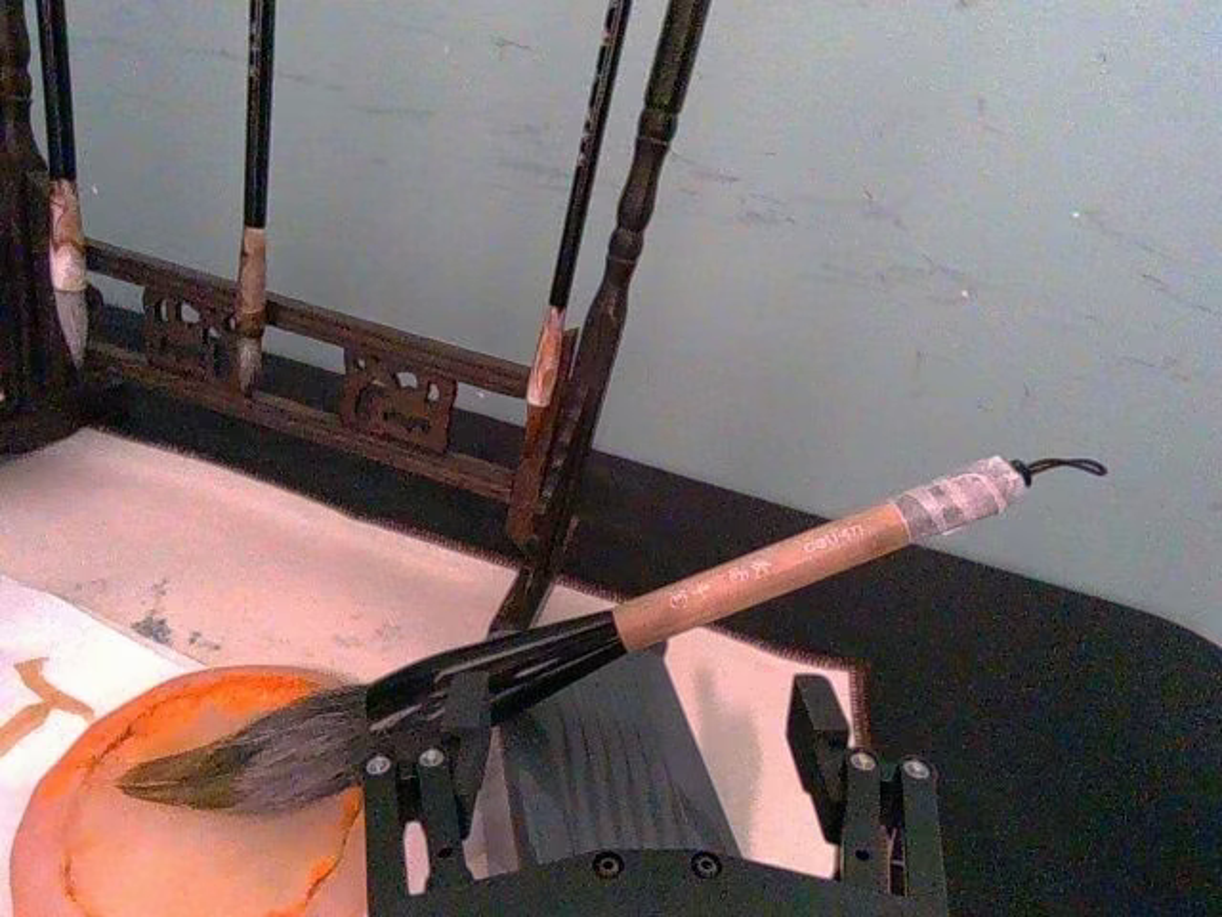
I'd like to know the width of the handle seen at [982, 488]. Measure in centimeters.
Roughly 1.3 centimeters

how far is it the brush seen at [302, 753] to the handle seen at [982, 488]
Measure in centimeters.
Roughly 18.6 centimeters

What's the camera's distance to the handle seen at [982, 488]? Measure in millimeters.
Roughly 194 millimeters

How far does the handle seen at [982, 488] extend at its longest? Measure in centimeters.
Roughly 11.3 centimeters

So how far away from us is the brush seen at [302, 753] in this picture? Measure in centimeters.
Roughly 18.7 centimeters

